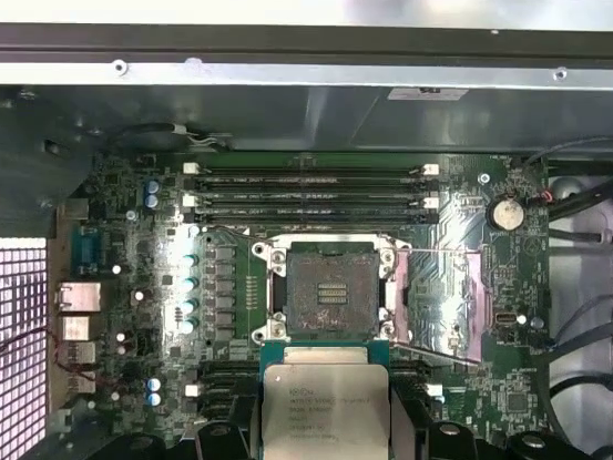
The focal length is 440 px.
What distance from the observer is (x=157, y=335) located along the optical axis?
28.0 centimetres

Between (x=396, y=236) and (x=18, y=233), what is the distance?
21.4 centimetres

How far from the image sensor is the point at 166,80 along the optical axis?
13.5 centimetres

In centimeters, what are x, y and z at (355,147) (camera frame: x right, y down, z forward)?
(3.1, -5.2, 27.9)

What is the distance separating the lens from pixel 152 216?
0.282 meters

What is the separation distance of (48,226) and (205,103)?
0.138 metres

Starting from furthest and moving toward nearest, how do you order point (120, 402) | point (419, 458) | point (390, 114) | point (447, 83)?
1. point (120, 402)
2. point (390, 114)
3. point (447, 83)
4. point (419, 458)

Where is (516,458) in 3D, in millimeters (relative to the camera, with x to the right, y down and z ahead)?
(48, 52, 100)

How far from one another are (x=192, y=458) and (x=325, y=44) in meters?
0.120

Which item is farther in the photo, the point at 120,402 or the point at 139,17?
the point at 139,17

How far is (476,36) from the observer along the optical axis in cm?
13.7

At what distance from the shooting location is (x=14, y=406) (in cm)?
21.2

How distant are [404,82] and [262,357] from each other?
100mm

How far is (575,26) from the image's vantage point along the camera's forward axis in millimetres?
315

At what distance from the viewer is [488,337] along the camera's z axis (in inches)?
11.33

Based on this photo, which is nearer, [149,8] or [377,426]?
[377,426]

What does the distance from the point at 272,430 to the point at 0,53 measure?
147 mm

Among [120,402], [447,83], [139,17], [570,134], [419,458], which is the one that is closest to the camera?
[419,458]

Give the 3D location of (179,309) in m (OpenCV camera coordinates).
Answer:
(-0.082, 0.051, 0.280)

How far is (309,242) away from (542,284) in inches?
6.16

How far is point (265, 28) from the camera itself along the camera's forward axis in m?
0.134

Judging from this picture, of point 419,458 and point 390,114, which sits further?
point 390,114

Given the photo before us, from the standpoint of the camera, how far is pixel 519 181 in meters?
0.290
